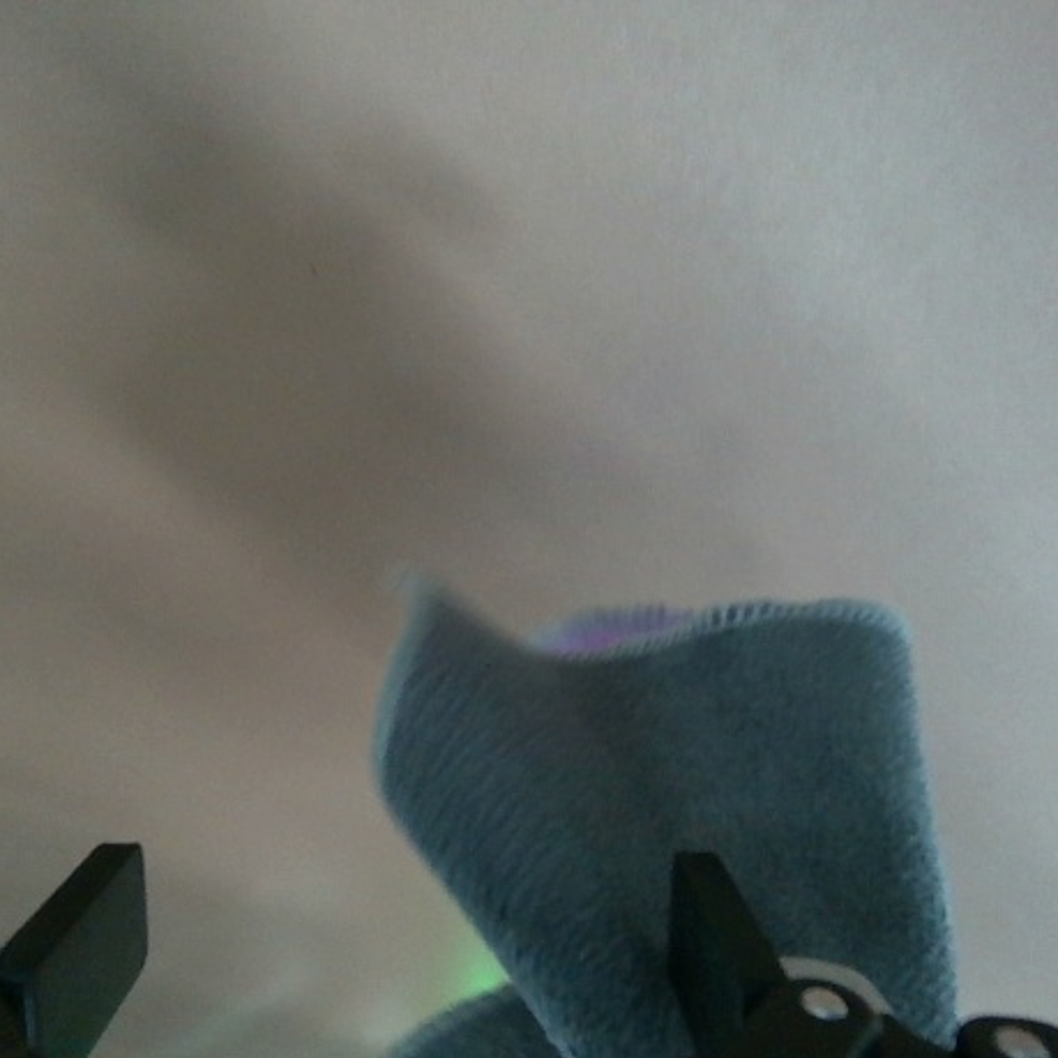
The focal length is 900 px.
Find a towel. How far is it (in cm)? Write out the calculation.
Pixel: (747, 731)
Edges: (417, 846), (938, 859)
Size in the image = √((938 − 417)² + (859 − 846)²) = 521 px
Actual size ≈ 9.6 cm
Distance = focal length × actual size / size in the image = 900 × 9.6 / 521 = 16.6 cm
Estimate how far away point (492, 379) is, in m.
0.36
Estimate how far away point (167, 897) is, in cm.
56.9
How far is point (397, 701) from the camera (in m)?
0.18
